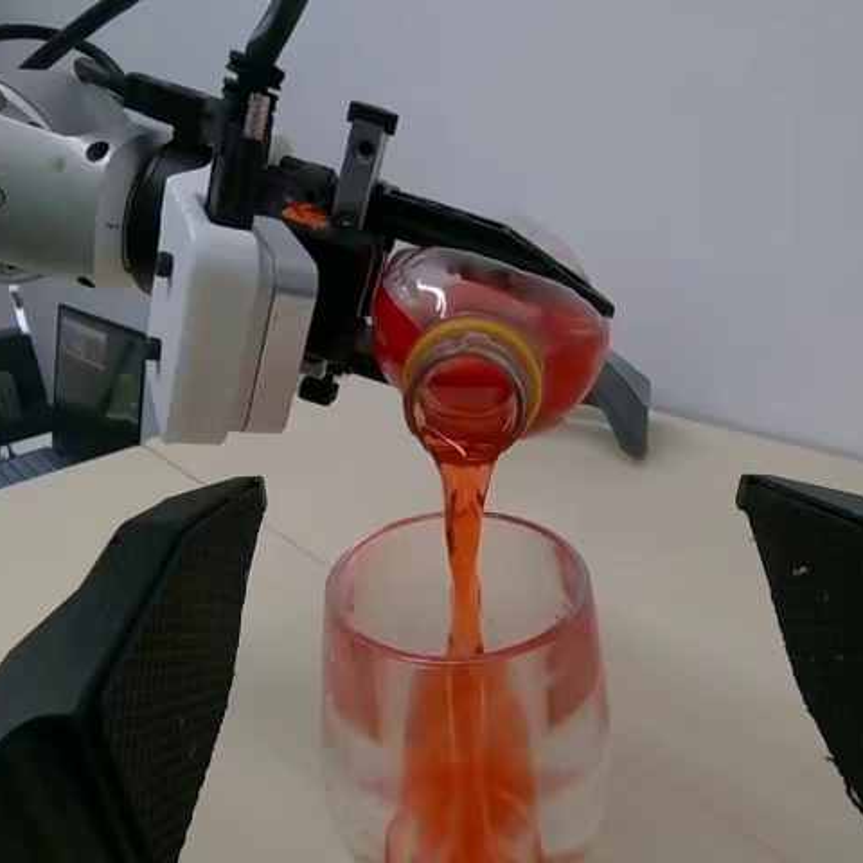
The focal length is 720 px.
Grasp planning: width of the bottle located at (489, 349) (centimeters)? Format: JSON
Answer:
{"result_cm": 5.5}
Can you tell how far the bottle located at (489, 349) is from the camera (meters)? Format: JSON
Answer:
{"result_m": 0.157}
